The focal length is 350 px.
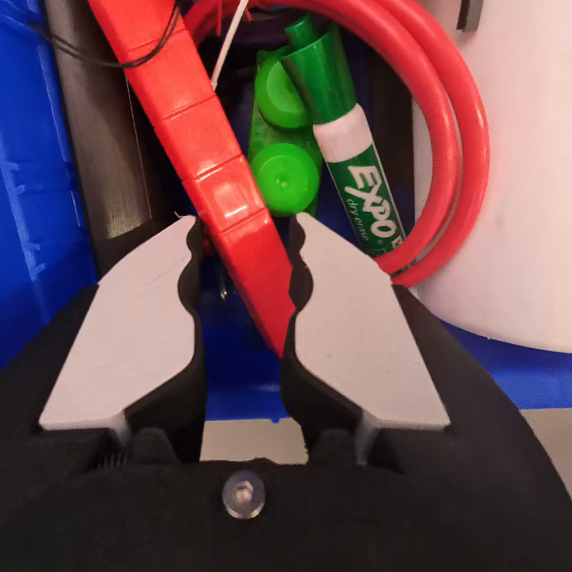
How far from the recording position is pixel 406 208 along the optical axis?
0.483 feet

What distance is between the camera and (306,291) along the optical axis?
0.097m

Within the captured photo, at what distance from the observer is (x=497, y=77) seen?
94 millimetres

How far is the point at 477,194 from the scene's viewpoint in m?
0.100

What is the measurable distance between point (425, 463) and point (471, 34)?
0.103 m

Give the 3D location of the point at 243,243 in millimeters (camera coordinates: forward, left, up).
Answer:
(118, 15, 15)

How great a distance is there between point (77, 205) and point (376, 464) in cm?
11.8

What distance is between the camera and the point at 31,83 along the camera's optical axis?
0.094m

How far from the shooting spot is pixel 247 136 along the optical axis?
14.5 centimetres

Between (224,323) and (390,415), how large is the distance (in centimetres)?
12.0

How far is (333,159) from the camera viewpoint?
0.116 m

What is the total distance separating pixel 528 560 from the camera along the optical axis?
54mm

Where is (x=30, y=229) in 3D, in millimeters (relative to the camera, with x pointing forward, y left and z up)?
(96, 76, 17)

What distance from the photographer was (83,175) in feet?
0.344

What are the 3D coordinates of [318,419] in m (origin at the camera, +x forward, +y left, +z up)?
(0.074, -0.006, -0.025)

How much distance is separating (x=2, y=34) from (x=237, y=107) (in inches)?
3.21
